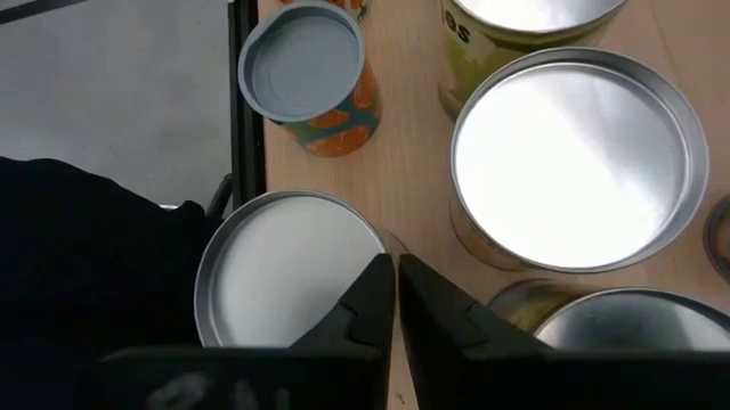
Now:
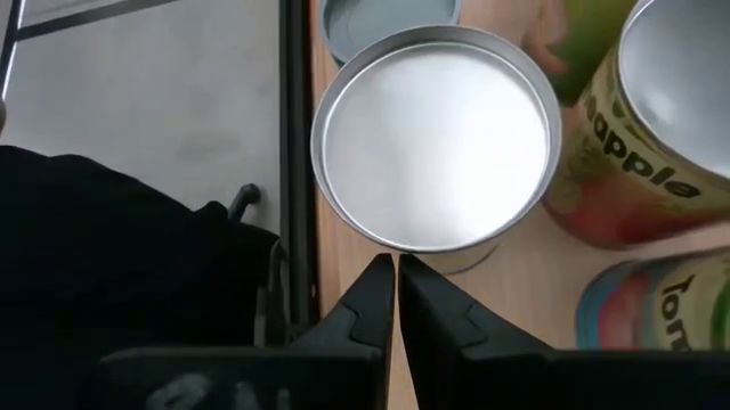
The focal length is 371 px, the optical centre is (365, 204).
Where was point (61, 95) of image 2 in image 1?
[34, 86]
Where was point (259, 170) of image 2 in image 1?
hidden
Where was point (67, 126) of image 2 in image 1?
[44, 119]
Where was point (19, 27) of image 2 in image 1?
out of view
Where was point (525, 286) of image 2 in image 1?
hidden
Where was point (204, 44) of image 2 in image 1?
[179, 31]
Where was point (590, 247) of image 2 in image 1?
[492, 270]
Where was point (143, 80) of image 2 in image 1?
[118, 69]
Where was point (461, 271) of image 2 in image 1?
hidden
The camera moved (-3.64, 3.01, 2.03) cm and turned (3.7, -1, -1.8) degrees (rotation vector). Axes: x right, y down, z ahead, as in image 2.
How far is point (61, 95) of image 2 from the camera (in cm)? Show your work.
In image 1: (34, 86)
Lens distortion: small
Corrected for the turn = (34, 86) rotated by (-3.7, 1, 1.8) degrees = (55, 104)
Parallax in y = 104 - 95 = 9 px, too small to triangulate
Depth ≈ 144.7 cm
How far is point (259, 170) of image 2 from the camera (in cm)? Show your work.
In image 1: hidden, so can't triangulate
Depth ≈ 112.4 cm
